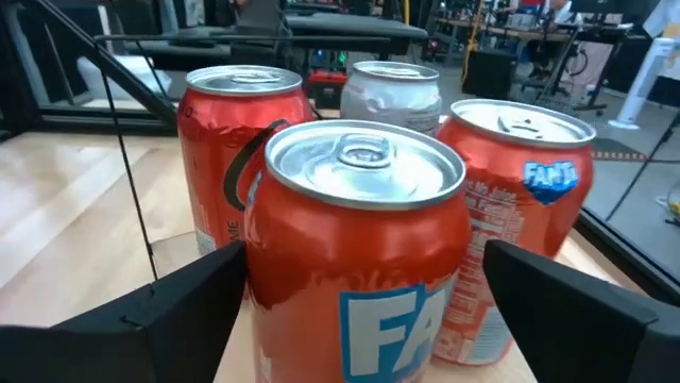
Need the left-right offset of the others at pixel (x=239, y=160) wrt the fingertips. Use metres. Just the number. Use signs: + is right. -0.056
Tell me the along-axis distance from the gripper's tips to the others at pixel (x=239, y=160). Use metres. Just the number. 0.054
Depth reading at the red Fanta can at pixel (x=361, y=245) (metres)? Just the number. 0.091
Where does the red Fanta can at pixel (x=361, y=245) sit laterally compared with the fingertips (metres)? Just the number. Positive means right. -0.005
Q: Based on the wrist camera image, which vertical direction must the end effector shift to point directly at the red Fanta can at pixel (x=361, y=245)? up
